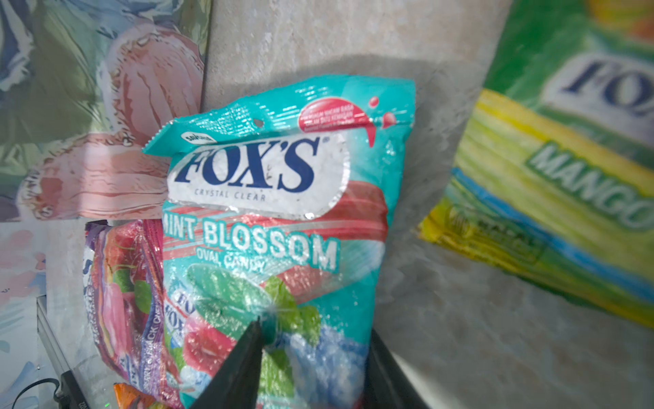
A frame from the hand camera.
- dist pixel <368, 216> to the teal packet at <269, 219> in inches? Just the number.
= 1.4
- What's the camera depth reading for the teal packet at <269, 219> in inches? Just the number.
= 3.3
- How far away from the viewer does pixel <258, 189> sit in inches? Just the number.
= 3.5
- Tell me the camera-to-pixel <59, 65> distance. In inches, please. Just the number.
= 3.5
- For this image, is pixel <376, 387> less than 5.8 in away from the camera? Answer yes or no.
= yes
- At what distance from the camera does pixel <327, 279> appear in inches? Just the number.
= 3.0
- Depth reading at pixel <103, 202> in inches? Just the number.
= 4.8
